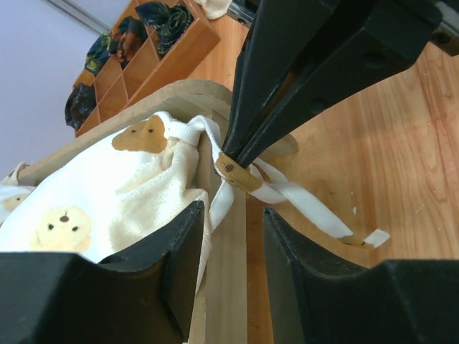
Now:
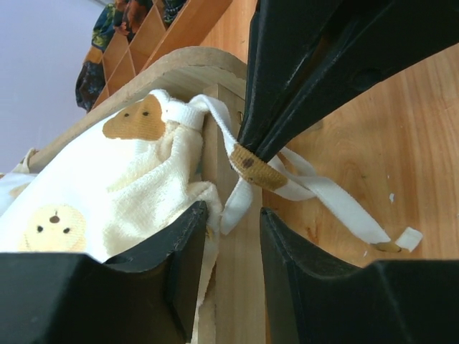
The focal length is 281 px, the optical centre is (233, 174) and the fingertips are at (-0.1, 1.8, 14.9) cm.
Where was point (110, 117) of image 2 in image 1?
[117, 133]
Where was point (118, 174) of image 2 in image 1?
[126, 179]
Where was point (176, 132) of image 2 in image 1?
[176, 147]
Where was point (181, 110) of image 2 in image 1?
[181, 128]
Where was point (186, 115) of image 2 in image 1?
[185, 132]
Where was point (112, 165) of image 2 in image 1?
[119, 173]
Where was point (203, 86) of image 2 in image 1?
[199, 111]
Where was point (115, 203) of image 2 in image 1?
[123, 203]
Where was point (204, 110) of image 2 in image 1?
[200, 130]
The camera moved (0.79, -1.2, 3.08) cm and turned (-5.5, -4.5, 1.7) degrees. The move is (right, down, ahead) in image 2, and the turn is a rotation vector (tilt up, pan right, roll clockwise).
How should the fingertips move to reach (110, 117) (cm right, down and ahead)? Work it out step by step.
In image 1: (117, 133)
Lens distortion: small
With the camera's turn undone = (117, 133) rotated by (5.5, 4.5, -1.7) degrees = (139, 110)
Disparity in x = 139 − 110 = 29 px
Pixels from centre = 139 − 233 = -94 px
Depth = (focal length × move right − pixels from centre × move ahead) ÷ disparity = (281 × 0.79 − (-94) × 3.08) ÷ 29 = (221.99 − (-289.52)) ÷ 29 = 511.51 ÷ 29 = 17.6 cm
Right of the camera ≈ -7.9 cm
Down from the camera ≈ -3.6 cm
Offset = (right, down, depth) − fingertips = (-7.9, -3.6, 17.6) − (-0.1, 1.8, 14.9) = (-7.8, -5.4, 2.7) cm
If I closed now, would that point be between the fingertips? no
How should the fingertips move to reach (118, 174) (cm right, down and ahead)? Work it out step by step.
In image 1: (126, 179)
Lens distortion: small
With the camera's turn undone = (126, 179) rotated by (5.5, 4.5, -1.7) degrees = (150, 155)
Disparity in x = 150 − 118 = 32 px
Pixels from centre = 150 − 233 = -83 px
Depth = (focal length × move right − pixels from centre × move ahead) ÷ disparity = (281 × 0.79 − (-83) × 3.08) ÷ 32 = (221.99 − (-255.64)) ÷ 32 = 477.63 ÷ 32 = 14.9 cm
Right of the camera = (x − centre x) × depth ÷ focal length = (118 − 233) × 14.9 ÷ 281 = -6.1 cm
Down from the camera = (y − centre y) × depth ÷ focal length = (174 − 174) × 14.9 ÷ 281 = 0.0 cm
Offset = (right, down, depth) − fingertips = (-6.1, 0.0, 14.9) − (-0.1, 1.8, 14.9) = (-6.0, -1.8, 0.0) cm
If I closed now, would that point be between the fingertips? no
